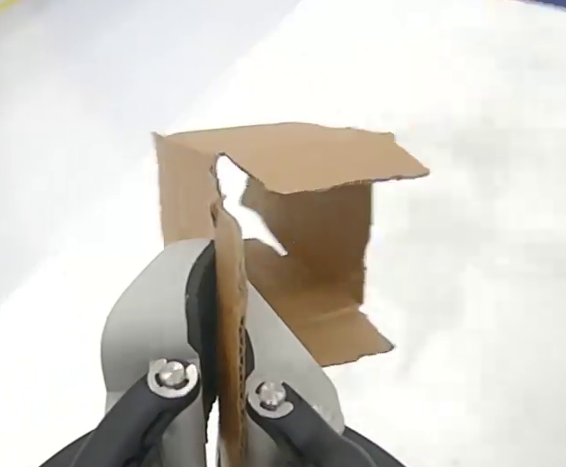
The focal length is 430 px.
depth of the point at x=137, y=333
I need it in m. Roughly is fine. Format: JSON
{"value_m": 0.10}

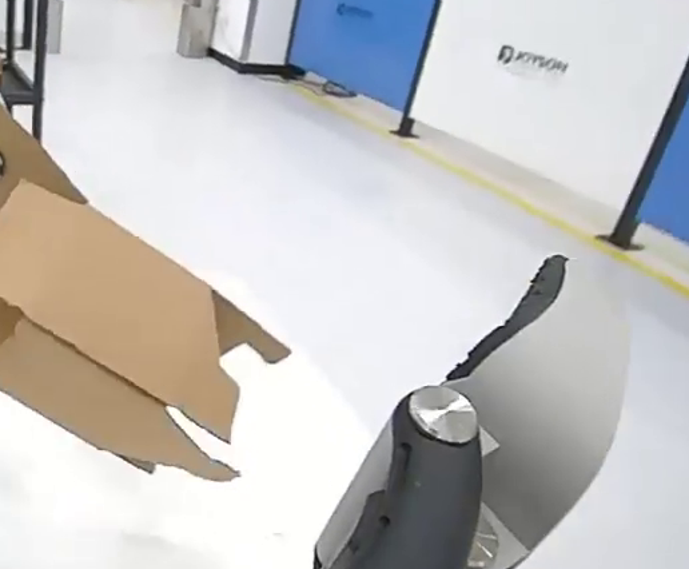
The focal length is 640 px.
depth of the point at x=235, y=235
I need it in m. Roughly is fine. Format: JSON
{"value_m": 2.42}

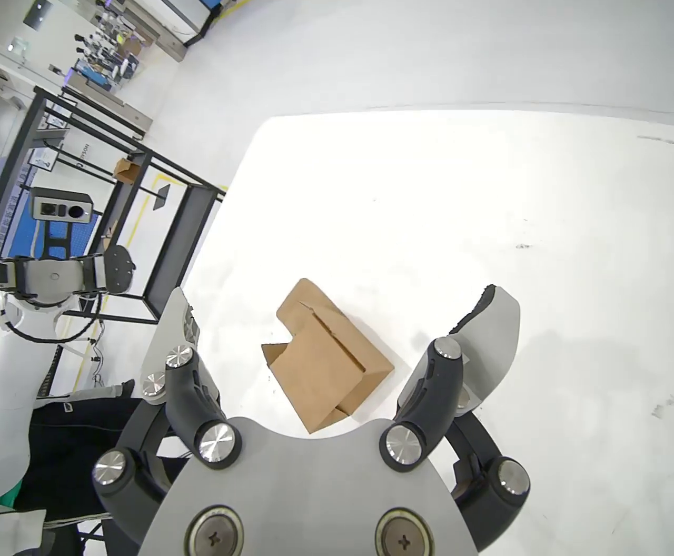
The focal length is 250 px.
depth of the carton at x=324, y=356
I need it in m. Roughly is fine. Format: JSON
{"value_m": 0.24}

